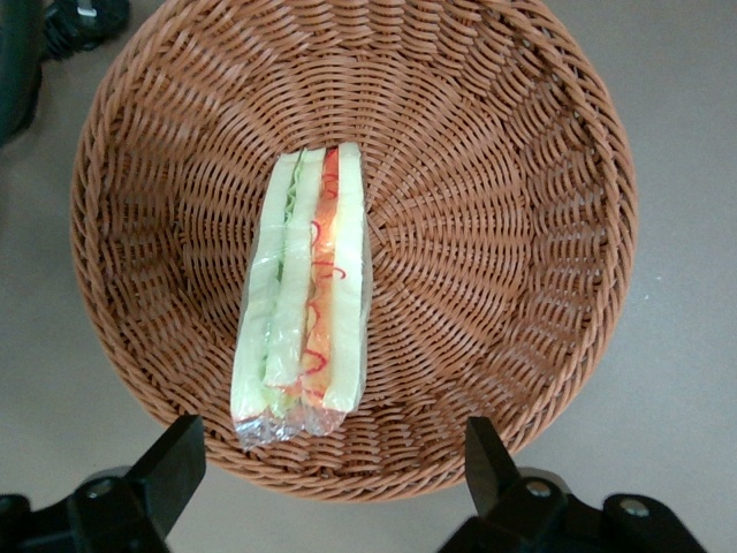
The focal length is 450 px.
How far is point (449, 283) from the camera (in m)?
0.268
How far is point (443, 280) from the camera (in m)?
0.267
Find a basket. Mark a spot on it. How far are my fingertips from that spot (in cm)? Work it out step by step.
Where the fingertips would meet: at (338, 425), depth ≈ 16.3 cm
Basket: at (517, 230), depth ≈ 26.4 cm
Forward = object depth - fingertip depth = 26.4 - 16.3 = 10.1 cm
Right of the fingertips ≈ 9.8 cm
Down from the fingertips ≈ -8.3 cm
Total distance = √(forward² + right² + down²) = √(10.1² + 9.8² + (-8.3)²) = 16.3 cm
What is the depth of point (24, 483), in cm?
31.7
